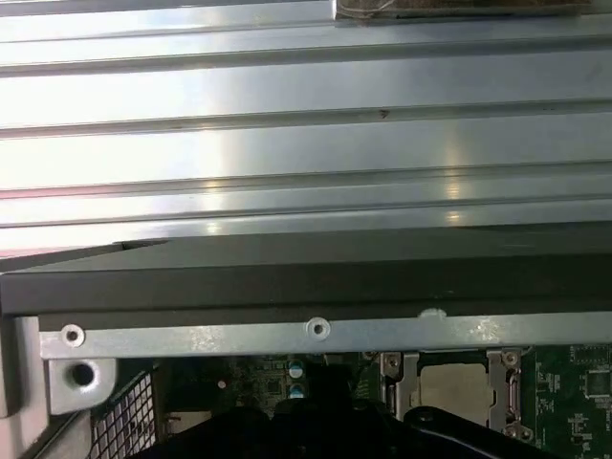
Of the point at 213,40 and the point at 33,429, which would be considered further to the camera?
the point at 213,40

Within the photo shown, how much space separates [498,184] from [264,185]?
6.28 inches

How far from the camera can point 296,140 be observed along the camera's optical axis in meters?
0.25

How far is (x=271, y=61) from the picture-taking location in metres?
0.24

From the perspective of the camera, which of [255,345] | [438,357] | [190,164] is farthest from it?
[190,164]

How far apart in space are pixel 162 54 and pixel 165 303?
21.5cm

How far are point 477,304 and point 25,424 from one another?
9.6 cm

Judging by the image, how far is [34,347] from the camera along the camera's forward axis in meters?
0.08

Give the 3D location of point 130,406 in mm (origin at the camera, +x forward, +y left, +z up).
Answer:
(169, 78, -78)

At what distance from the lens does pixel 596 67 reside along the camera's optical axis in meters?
0.24

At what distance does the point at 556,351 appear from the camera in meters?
0.23

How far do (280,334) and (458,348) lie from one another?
3.7 centimetres

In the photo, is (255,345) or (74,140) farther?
(74,140)

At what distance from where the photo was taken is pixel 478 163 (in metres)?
0.25

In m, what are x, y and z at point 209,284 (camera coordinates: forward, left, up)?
(0.075, 0.019, -0.010)

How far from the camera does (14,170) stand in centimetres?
23.9

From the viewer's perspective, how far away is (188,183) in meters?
0.25

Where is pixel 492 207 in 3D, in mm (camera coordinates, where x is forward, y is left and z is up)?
(258, -129, 19)

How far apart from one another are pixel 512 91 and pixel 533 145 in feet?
0.13

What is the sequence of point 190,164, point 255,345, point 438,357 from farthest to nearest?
point 190,164 > point 438,357 > point 255,345

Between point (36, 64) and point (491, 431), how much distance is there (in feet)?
0.99

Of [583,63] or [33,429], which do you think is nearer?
[33,429]

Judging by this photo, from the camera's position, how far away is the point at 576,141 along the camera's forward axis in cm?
25.2
